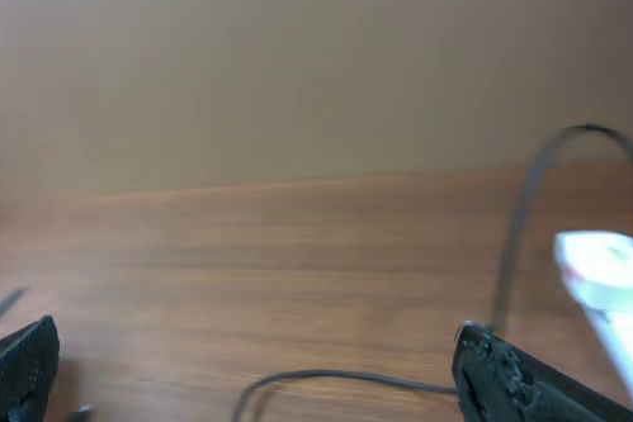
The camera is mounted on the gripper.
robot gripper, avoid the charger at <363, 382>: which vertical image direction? up
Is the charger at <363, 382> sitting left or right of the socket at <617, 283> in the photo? left
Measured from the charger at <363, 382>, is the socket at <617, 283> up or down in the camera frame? up
